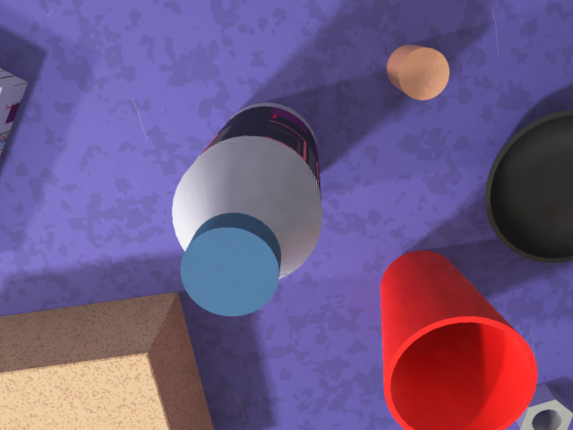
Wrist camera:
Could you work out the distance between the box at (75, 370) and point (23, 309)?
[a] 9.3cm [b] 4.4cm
a
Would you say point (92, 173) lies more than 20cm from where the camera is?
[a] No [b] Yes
b
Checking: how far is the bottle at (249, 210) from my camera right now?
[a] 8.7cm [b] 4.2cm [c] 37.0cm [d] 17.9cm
d
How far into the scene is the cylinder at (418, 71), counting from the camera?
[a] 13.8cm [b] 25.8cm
b
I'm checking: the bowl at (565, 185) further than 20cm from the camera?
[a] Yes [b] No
a
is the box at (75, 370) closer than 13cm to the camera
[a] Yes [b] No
b
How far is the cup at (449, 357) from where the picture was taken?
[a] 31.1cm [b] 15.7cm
a
